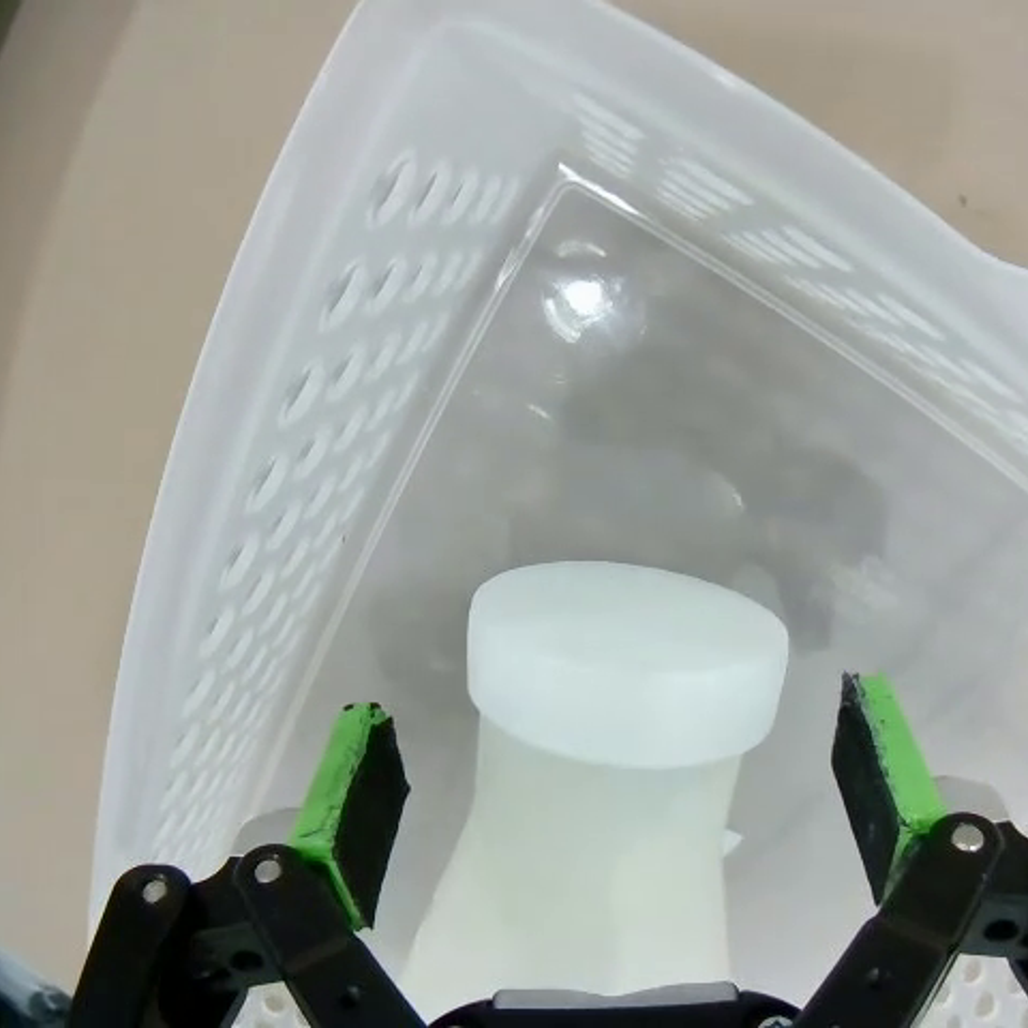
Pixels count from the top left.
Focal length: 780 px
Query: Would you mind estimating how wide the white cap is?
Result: It measures about 5.1 centimeters.
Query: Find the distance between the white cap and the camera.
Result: The depth is 11.0 centimeters.
